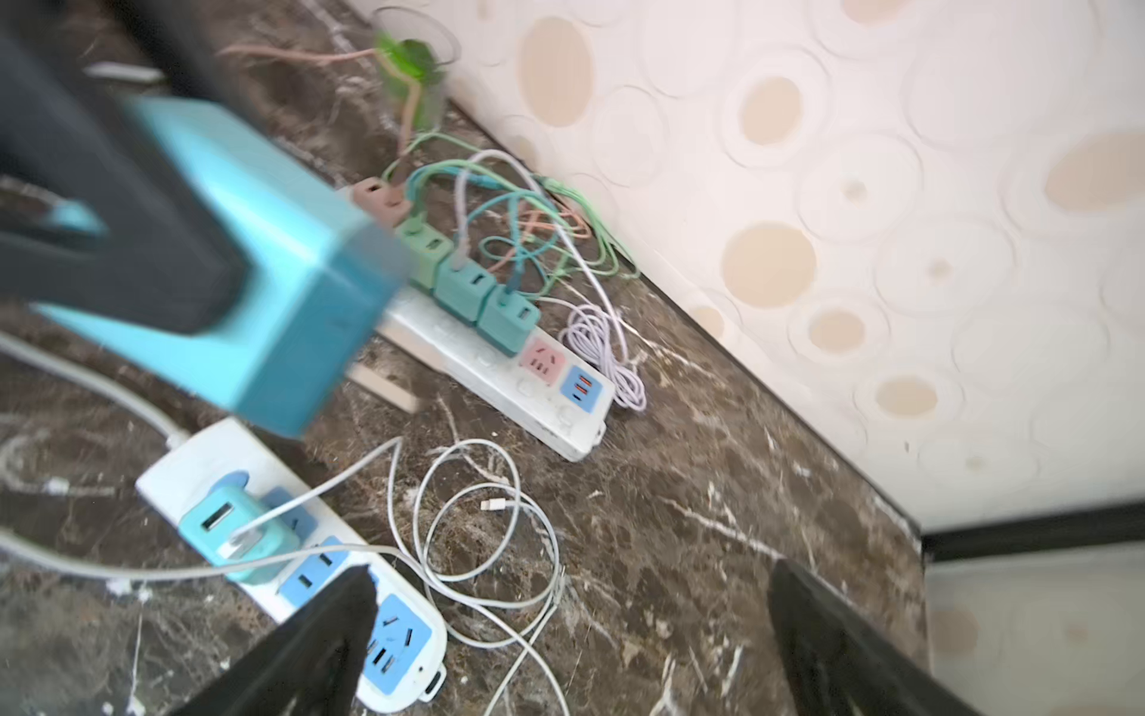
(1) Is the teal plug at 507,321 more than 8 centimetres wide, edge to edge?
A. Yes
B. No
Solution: B. No
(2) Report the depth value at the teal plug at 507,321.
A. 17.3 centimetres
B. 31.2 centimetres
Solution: B. 31.2 centimetres
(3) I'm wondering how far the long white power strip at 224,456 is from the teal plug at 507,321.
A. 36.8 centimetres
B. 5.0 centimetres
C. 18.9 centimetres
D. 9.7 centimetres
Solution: C. 18.9 centimetres
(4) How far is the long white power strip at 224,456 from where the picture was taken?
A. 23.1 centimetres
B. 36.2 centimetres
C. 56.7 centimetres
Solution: A. 23.1 centimetres
